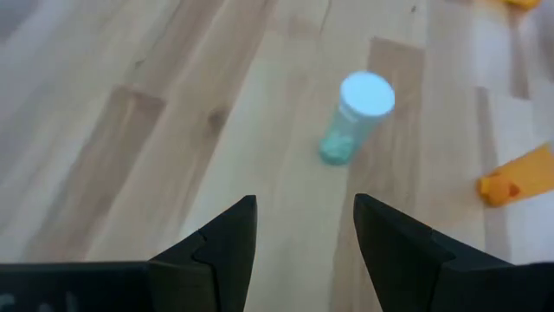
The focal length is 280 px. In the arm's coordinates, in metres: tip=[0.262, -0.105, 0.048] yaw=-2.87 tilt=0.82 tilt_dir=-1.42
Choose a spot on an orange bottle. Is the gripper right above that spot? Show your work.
Orange bottle: at (520, 180)
Going straight down, the gripper lands at: (285, 237)
Offset right in the image ~ 0.129 m
Offset up in the image ~ 0.026 m
Image right, in the arm's axes = (cos(yaw), sin(yaw)) = (cos(-2.87), sin(-2.87)) = (-0.963, -0.268)
Image up, in the arm's axes = (-sin(yaw), cos(yaw)) = (0.268, -0.963)
Move = offset right * image right + offset up * image up = 0.129 * (-0.963, -0.268) + 0.026 * (0.268, -0.963) = (-0.117, -0.060) m
Goal = tip + move = (0.262, -0.105) + (-0.117, -0.060) = (0.145, -0.165) m
Distance to move = sqrt((-0.117)**2 + (-0.060)**2) = 0.131 m
Lined up (within 0.02 m)? 0.131 >= 0.02, so no
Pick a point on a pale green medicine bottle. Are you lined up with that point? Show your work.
Pale green medicine bottle: at (366, 104)
Going straight down, the gripper lands at: (285, 237)
Offset right in the image ~ 0.030 m
Offset up in the image ~ 0.049 m
Image right, in the arm's axes = (cos(yaw), sin(yaw)) = (cos(-2.87), sin(-2.87)) = (-0.963, -0.268)
Image up, in the arm's axes = (-sin(yaw), cos(yaw)) = (0.268, -0.963)
Move = offset right * image right + offset up * image up = 0.030 * (-0.963, -0.268) + 0.049 * (0.268, -0.963) = (-0.016, -0.055) m
Goal = tip + move = (0.262, -0.105) + (-0.016, -0.055) = (0.246, -0.160) m
Distance to move = sqrt((-0.016)**2 + (-0.055)**2) = 0.057 m
Lined up (within 0.02 m)? 0.057 >= 0.02, so no
